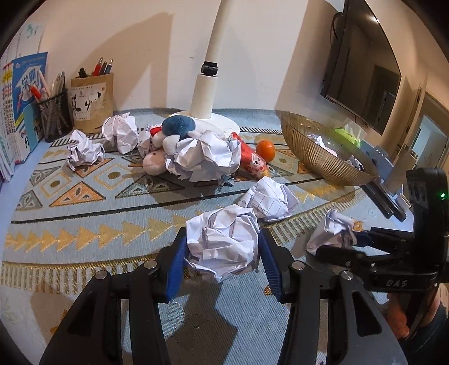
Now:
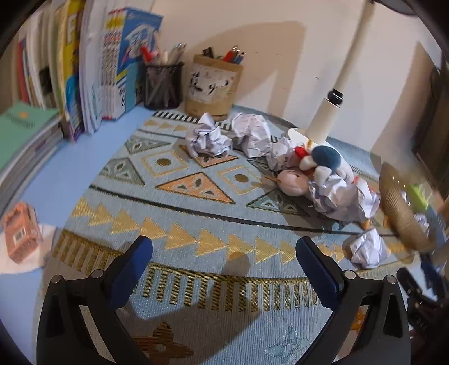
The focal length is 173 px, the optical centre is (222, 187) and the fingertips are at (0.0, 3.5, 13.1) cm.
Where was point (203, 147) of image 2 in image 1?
[76, 160]
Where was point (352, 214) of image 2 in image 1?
[212, 169]
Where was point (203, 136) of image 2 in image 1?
[73, 151]
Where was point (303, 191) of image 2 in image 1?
[160, 165]
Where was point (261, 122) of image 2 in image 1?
[124, 119]
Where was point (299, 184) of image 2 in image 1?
[154, 161]
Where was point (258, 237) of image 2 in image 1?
[125, 221]
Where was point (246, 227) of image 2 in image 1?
[114, 216]
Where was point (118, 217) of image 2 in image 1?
[28, 238]
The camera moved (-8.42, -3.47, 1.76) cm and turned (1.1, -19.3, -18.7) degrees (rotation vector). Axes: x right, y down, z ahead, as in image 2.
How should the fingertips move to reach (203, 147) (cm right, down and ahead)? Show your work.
In image 1: (76, 160)
Lens distortion: too large to triangulate
Estimated depth ≈ 19.7 cm
Right of the camera = (x − centre x) × depth / focal length = (203 − 222) × 19.7 / 173 = -2.2 cm
Down from the camera = (y − centre y) × depth / focal length = (147 − 187) × 19.7 / 173 = -4.6 cm
From the fingertips = (right, down, depth) − fingertips = (-2.2, -4.6, 19.7) − (0.0, 3.5, 13.1) = (-2.2, -8.1, 6.6) cm
Would closing now pinch that exact spot? no
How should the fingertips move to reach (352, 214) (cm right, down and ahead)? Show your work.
In image 1: (212, 169)
Lens distortion: too large to triangulate
Estimated depth ≈ 13.8 cm
Right of the camera ≈ 13.2 cm
Down from the camera ≈ 2.8 cm
From the fingertips = (right, down, depth) − fingertips = (13.2, 2.8, 13.8) − (0.0, 3.5, 13.1) = (13.2, -0.7, 0.7) cm
Would closing now pinch that exact spot? no
